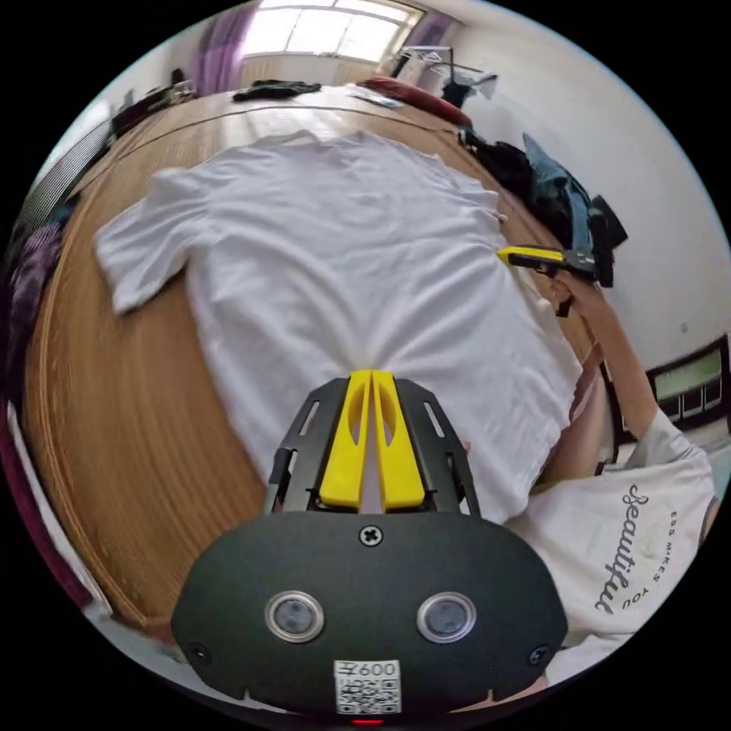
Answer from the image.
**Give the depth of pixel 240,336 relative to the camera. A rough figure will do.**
23 centimeters.

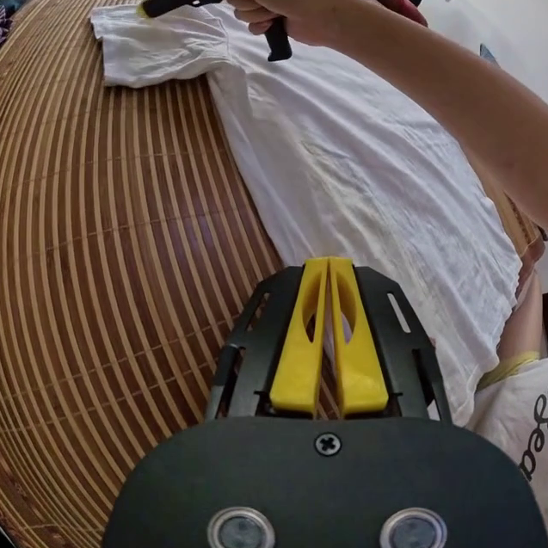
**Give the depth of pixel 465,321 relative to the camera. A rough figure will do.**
50 centimeters.

